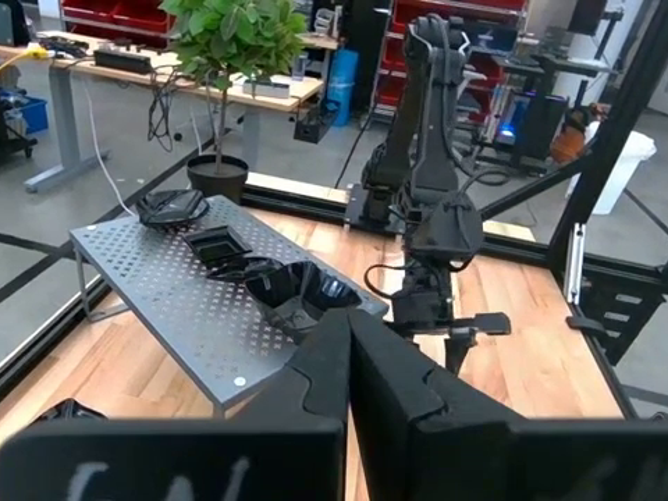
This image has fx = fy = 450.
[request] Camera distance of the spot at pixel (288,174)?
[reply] about 10.4 feet
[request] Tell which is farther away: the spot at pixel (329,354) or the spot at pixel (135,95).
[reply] the spot at pixel (135,95)
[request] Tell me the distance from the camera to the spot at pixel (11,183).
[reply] about 8.5 feet
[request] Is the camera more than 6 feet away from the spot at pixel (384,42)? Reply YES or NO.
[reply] YES
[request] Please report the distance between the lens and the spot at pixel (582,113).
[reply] about 12.1 feet
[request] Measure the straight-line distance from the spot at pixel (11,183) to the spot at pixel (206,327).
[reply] about 9.4 feet
